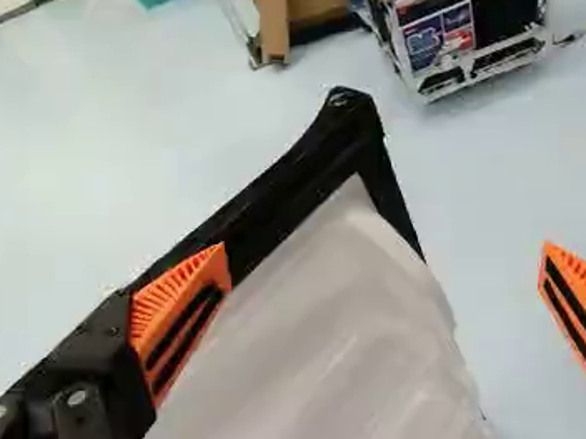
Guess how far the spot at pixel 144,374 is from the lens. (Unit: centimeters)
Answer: It's about 13.8 centimeters away.
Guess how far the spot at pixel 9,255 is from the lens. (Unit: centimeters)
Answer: It's about 183.3 centimeters away.
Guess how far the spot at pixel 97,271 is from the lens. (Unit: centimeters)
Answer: It's about 154.4 centimeters away.
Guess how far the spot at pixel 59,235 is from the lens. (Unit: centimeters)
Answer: It's about 179.3 centimeters away.
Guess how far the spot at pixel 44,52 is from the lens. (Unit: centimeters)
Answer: It's about 380.9 centimeters away.
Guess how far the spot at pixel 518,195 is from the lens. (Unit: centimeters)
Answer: It's about 103.0 centimeters away.
